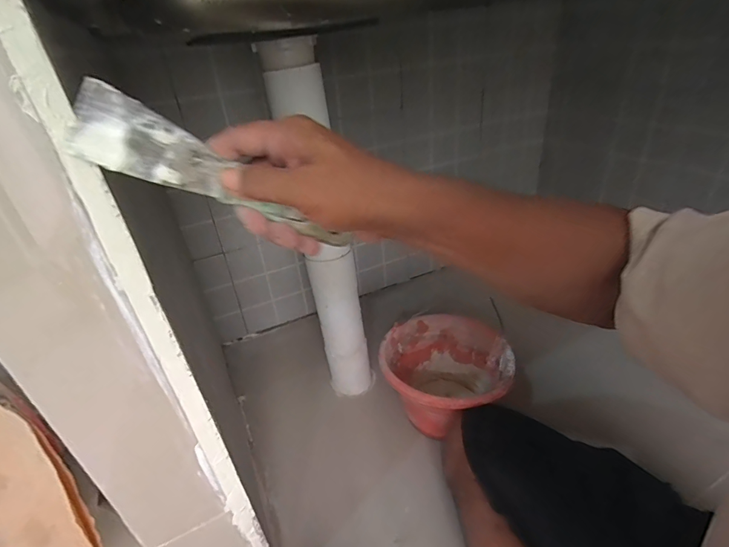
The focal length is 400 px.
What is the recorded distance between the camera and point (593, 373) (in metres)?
0.844

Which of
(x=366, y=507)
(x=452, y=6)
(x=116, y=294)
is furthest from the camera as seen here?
(x=452, y=6)

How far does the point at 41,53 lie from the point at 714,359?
1.402 feet

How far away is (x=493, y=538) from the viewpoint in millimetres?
510

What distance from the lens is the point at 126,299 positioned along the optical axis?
1.018 ft

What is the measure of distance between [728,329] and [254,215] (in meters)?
0.301

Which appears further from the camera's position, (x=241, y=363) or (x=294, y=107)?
(x=241, y=363)

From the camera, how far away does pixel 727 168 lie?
883 millimetres

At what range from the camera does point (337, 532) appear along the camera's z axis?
64.1cm

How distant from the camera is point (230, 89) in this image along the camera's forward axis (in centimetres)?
79.4

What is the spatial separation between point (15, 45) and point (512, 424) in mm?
686

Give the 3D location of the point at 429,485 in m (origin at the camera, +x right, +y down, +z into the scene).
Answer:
(0.114, 0.373, 0.697)

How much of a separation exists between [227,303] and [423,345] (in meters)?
0.503

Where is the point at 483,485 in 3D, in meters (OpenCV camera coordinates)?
(0.166, 0.296, 0.552)

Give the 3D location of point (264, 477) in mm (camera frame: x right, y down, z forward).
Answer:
(-185, 377, 729)

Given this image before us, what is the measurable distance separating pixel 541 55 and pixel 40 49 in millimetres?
1138

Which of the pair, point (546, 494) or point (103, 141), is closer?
point (103, 141)

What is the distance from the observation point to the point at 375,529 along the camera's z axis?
2.094 ft

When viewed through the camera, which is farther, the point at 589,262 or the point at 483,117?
the point at 483,117

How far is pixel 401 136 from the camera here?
3.315ft

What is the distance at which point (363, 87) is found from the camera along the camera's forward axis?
3.040 feet

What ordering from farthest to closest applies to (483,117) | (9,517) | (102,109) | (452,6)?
(483,117) → (452,6) → (9,517) → (102,109)

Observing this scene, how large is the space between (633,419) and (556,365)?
0.165 metres
